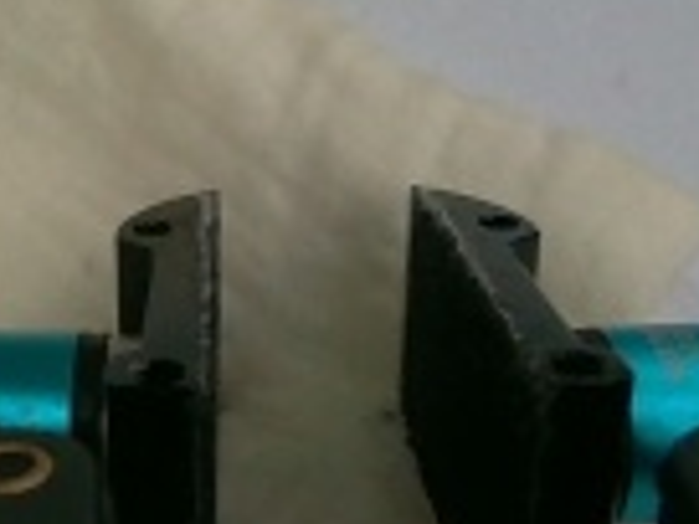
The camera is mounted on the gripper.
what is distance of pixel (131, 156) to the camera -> 11.0cm
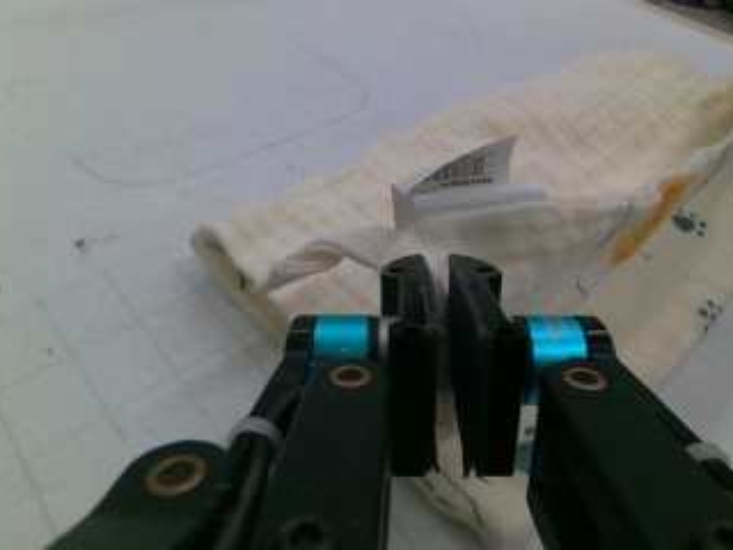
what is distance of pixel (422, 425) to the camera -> 7.8cm
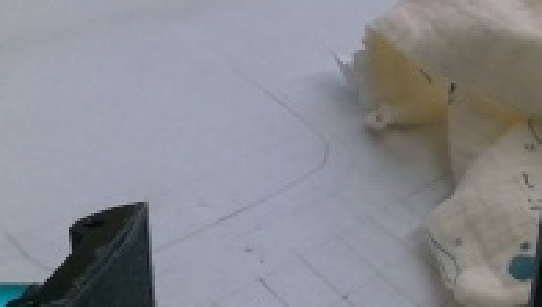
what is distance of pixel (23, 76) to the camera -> 30.3cm
